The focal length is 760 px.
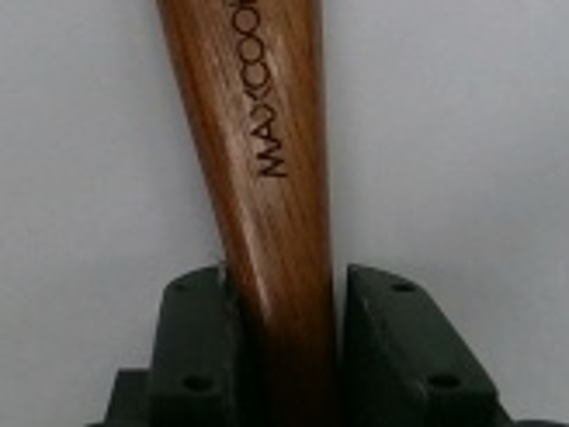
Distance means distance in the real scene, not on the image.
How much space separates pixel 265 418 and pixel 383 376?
0.058 feet

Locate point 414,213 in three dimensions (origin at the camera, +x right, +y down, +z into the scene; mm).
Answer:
(19, 0, 112)

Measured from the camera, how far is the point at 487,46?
116 mm

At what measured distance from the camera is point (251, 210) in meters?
0.086

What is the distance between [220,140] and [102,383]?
4.1 cm

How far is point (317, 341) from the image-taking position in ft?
0.284

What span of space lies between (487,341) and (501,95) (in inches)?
1.42

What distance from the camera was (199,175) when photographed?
0.358 feet

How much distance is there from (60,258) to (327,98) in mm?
45

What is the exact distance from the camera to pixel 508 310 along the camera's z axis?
0.369 ft

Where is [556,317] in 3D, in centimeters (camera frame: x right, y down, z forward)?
(3.9, 1.5, 11.3)

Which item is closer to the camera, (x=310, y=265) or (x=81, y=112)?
(x=310, y=265)

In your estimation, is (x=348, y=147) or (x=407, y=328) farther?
(x=348, y=147)

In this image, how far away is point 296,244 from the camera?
87 millimetres

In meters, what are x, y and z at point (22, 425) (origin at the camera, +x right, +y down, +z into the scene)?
(-0.038, 0.030, 0.102)

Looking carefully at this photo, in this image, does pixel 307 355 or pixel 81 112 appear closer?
pixel 307 355

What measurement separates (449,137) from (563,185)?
0.060 feet

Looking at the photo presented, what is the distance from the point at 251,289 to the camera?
3.40 inches

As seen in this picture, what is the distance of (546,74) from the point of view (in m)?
0.117

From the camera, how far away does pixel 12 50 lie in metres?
0.108
